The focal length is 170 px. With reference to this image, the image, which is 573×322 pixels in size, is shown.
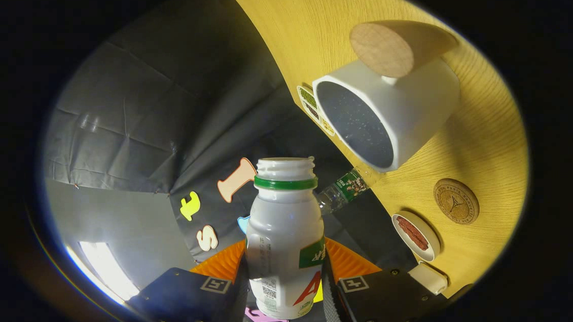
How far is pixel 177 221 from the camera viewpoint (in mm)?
996

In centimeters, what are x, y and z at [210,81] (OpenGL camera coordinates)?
(-35.0, 43.0, -63.2)

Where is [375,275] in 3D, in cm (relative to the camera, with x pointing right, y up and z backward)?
(4.9, -7.0, -5.9)

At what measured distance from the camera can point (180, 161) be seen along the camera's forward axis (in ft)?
2.874

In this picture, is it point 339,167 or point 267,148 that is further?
point 267,148

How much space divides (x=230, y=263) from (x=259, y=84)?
84.1 centimetres

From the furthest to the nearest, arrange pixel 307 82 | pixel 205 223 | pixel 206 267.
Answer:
pixel 205 223, pixel 307 82, pixel 206 267

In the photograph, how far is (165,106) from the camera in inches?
23.03

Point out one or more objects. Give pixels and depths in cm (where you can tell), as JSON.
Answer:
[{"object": "clear plastic bottle", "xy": [341, 191]}, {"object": "wooden table", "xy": [486, 136]}, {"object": "white cup", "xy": [391, 110]}, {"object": "small round white dish", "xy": [416, 235]}, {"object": "white bottle", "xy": [284, 237], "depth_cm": 8.7}, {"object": "round brown coaster", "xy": [457, 201]}]

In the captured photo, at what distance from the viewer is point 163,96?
1.762ft

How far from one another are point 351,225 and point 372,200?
152 mm

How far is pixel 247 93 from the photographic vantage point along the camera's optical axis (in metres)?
0.757

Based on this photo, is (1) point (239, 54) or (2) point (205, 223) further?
(2) point (205, 223)

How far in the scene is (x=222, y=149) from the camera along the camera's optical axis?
89.1 cm

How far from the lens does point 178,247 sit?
3.045 feet

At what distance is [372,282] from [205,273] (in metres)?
0.098

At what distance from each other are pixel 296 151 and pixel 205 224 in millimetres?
774

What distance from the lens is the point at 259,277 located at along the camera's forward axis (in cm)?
8.9
